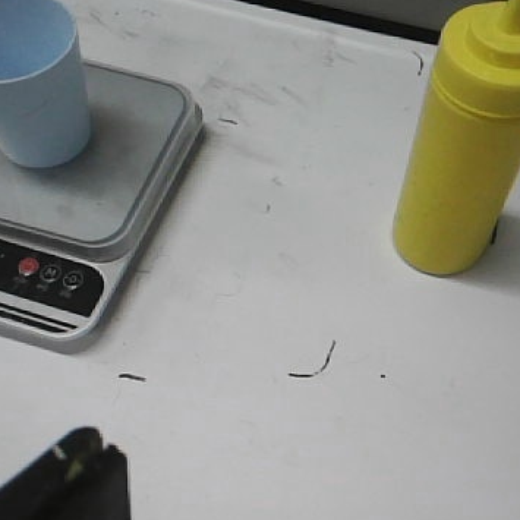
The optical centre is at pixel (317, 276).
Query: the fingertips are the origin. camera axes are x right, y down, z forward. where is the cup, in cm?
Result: (-18.5, -16.3, 31.0)
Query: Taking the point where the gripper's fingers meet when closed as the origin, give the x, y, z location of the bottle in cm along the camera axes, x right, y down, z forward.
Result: (8.0, -13.1, 21.3)
